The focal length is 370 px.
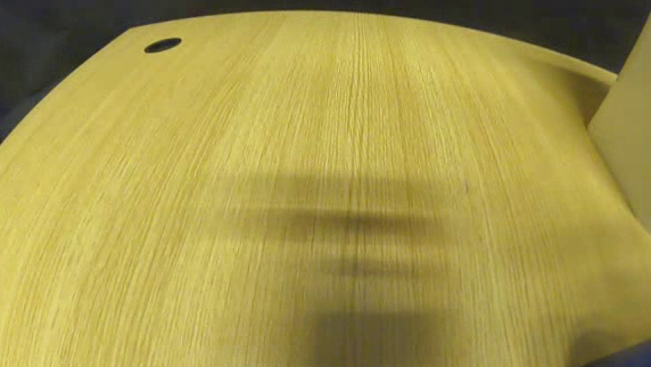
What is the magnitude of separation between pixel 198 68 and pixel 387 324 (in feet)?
1.196

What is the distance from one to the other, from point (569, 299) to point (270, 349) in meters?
0.202

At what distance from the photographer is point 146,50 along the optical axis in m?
0.457

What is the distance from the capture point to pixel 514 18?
0.457m

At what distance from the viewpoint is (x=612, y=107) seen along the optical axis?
307 millimetres

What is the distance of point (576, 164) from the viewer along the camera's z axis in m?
0.299

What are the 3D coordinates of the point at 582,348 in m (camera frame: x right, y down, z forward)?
(0.169, 0.110, 0.170)

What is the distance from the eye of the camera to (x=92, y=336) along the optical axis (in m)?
0.174

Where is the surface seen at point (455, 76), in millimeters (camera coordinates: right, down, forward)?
(146, -149, 394)

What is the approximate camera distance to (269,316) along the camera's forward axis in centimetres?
18.9

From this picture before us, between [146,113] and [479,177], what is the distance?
0.313m

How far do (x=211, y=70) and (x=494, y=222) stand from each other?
338 mm

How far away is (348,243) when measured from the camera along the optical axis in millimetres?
226

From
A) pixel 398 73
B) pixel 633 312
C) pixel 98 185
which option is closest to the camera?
pixel 633 312

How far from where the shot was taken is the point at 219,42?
442 millimetres

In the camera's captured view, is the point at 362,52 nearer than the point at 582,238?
No

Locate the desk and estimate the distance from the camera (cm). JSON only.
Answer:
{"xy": [260, 195], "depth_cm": 25.3}

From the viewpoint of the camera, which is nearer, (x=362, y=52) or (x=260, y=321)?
(x=260, y=321)
